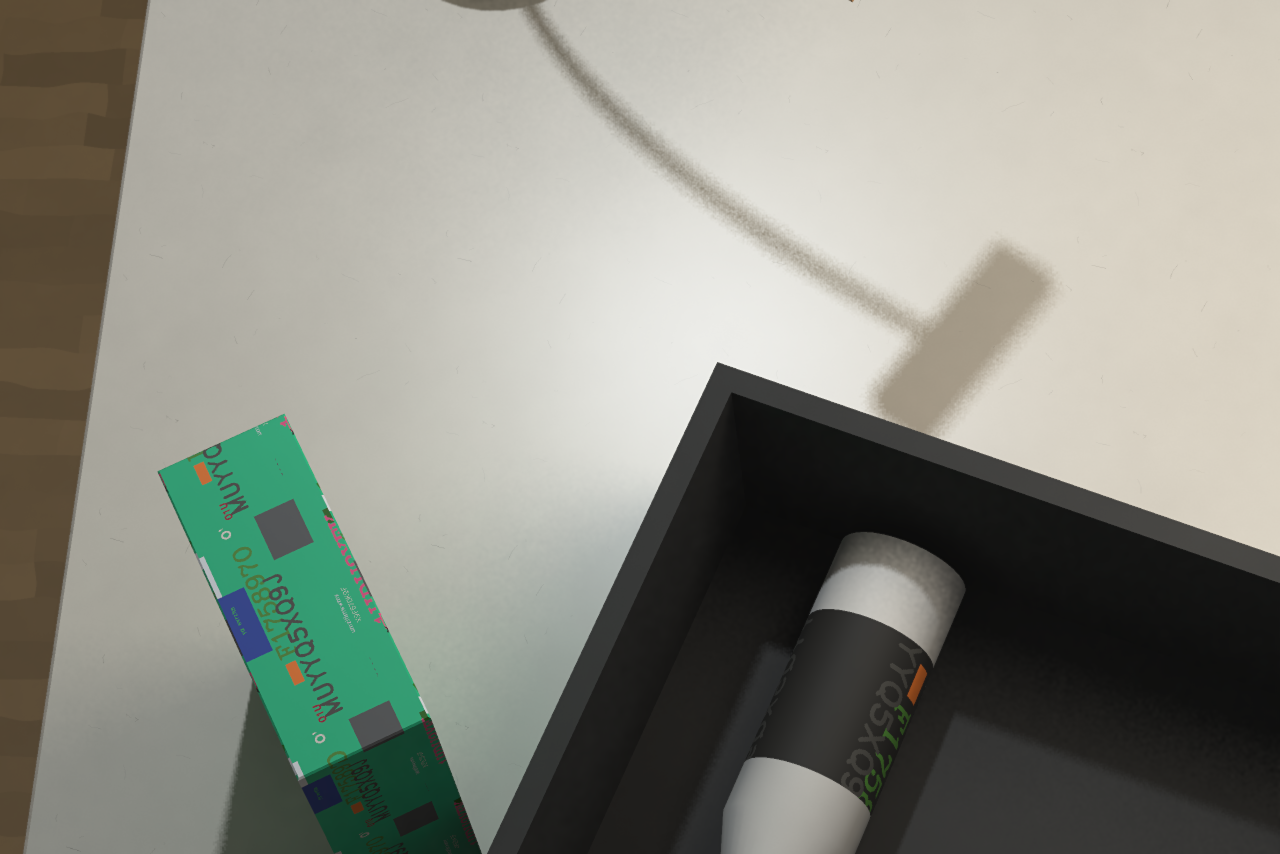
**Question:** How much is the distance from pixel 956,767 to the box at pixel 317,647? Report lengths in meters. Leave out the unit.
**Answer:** 0.33

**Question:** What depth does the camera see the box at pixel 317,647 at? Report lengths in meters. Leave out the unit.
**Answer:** 1.32

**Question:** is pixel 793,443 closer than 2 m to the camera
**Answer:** Yes

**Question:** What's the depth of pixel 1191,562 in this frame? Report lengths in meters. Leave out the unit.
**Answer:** 1.42

